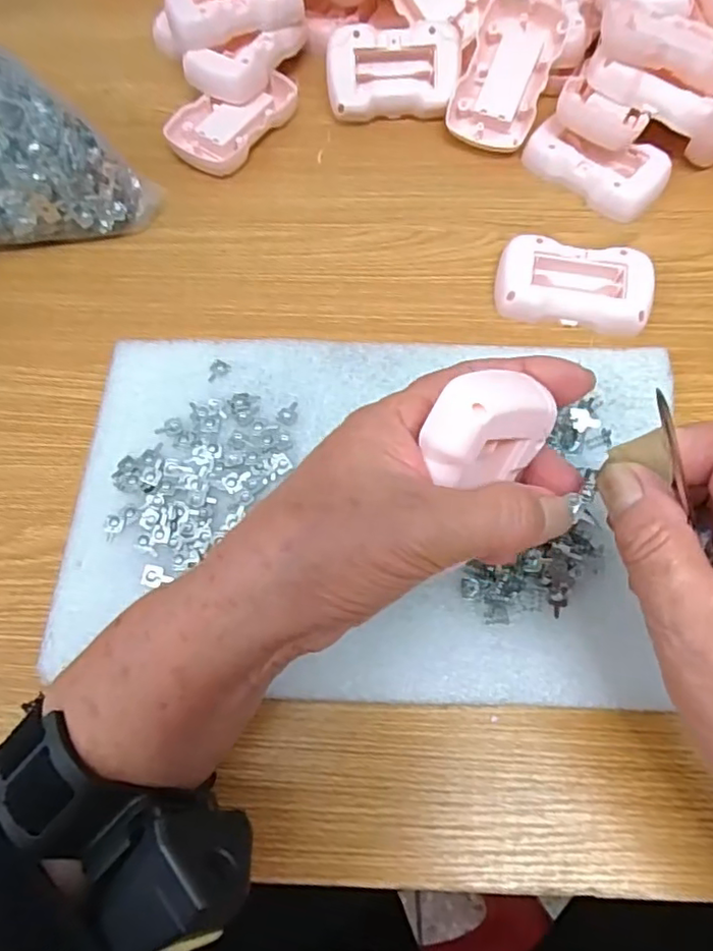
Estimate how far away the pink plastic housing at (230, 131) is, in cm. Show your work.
Edge pixels: (183, 162), (277, 72)
True size ≈ 8.7 cm
Size in the image = sqrt((277 - 183)^2 + (162 - 72)^2) = 130 px
Focal length ≈ 610 px
Depth = focal length * true size / size in the image = 610 * 8.7 / 130 = 40.8 cm
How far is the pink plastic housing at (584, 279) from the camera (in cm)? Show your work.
Edge pixels: (496, 273), (654, 296)
True size ≈ 9.3 cm
Size in the image = sqrt((654 - 496)^2 + (296 - 273)^2) = 160 px
Depth = focal length * true size / size in the image = 610 * 9.3 / 160 = 35.5 cm
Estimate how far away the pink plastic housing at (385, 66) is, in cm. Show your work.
Edge pixels: (325, 68), (460, 68)
True size ≈ 8.9 cm
Size in the image = 460 - 325 = 135 px
Depth = focal length * true size / size in the image = 610 * 8.9 / 135 = 40.2 cm
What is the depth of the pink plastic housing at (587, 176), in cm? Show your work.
Edge pixels: (531, 134), (658, 197)
True size ≈ 8.9 cm
Size in the image = sqrt((658 - 531)^2 + (197 - 134)^2) = 142 px
Depth = focal length * true size / size in the image = 610 * 8.9 / 142 = 38.2 cm
